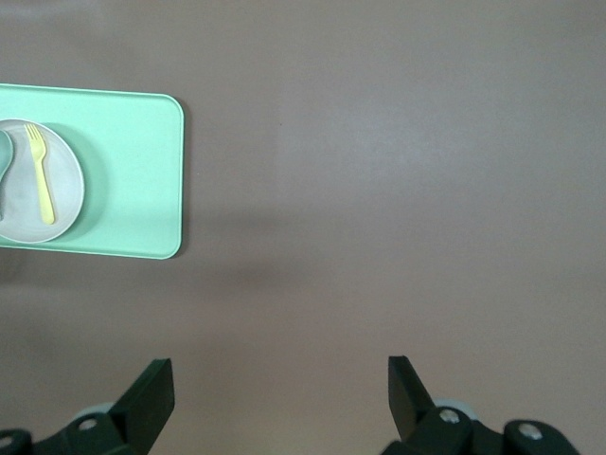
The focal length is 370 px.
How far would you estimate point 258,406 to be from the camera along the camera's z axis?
65.5cm

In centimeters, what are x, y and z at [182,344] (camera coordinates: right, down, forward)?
(-21.7, 20.4, 64.4)

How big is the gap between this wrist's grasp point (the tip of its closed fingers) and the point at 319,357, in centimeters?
50.2

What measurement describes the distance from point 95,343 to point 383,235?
0.543 meters

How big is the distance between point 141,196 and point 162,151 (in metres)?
0.083

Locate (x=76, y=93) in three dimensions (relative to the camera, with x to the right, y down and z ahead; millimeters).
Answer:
(-368, -218, 583)

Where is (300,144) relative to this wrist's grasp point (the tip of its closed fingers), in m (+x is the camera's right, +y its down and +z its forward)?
(0.003, -0.194, 0.421)

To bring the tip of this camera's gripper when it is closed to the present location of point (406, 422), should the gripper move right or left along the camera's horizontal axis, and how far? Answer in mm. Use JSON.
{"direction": "right", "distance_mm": 45}

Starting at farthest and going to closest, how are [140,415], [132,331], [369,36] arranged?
[132,331]
[369,36]
[140,415]

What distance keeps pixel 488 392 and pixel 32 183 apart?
854 millimetres

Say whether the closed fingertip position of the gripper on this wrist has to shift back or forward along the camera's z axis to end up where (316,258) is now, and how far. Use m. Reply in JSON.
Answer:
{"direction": "forward", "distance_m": 0.447}

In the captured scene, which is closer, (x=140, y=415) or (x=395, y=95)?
(x=140, y=415)

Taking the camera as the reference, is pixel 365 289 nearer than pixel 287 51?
No

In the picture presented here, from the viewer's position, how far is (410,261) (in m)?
0.605

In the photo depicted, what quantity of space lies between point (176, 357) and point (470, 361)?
0.513 metres

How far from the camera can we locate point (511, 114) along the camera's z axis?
56.4cm

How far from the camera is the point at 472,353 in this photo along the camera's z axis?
2.045 feet

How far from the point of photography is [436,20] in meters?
0.549

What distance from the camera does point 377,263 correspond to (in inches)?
23.92

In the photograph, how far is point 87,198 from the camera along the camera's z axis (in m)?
0.607

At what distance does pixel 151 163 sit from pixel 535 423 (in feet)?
1.998

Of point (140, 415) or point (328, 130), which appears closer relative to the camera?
point (140, 415)

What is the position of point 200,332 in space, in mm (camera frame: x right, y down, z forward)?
(-184, 180, 639)

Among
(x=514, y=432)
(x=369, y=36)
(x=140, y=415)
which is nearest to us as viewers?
(x=514, y=432)

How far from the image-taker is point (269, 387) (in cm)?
64.9

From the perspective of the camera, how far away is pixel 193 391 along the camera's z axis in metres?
0.657

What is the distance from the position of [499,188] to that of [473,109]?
13.1 centimetres
